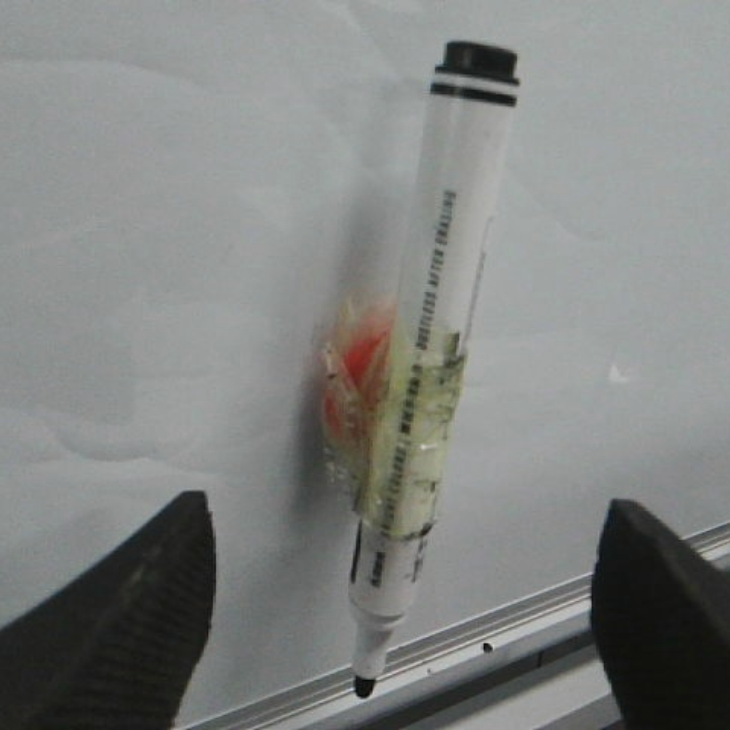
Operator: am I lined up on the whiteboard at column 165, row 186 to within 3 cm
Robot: No
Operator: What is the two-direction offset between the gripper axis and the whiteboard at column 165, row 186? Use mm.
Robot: 43 left; 50 up
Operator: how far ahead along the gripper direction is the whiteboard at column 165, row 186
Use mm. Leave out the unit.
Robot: 37
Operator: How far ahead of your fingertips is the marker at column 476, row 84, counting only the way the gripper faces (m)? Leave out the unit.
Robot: 0.038
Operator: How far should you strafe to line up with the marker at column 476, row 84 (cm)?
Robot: 1.2 right
